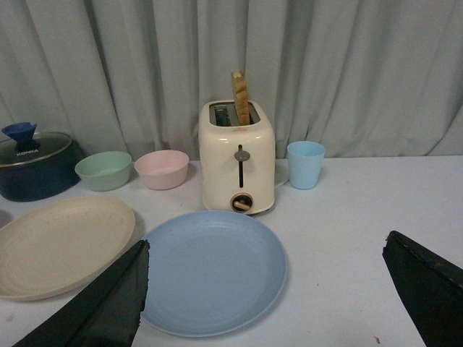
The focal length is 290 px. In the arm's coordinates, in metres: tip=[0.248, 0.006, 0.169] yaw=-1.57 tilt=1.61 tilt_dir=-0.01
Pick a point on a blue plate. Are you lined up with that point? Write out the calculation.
Blue plate: at (210, 271)
Going straight down, the gripper lands: below the picture
Gap right in the picture ≈ -0.045 m
Gap up in the picture ≈ 0.227 m
Picture right, in the arm's axes = (cos(yaw), sin(yaw)) = (cos(-1.57), sin(-1.57)) = (0.001, -1.000)
Picture up, in the arm's axes = (-sin(yaw), cos(yaw)) = (1.000, 0.001)
Move = gap right · picture right + gap up · picture up = -0.045 · (0.001, -1.000) + 0.227 · (1.000, 0.001) = (0.227, 0.045) m
Goal = tip + move = (0.248, 0.006) + (0.227, 0.045) = (0.475, 0.051) m
Distance to move = √(0.227² + 0.045²) = 0.231 m
Lined up (within 0.02 m)? 0.231 ≥ 0.02, so no
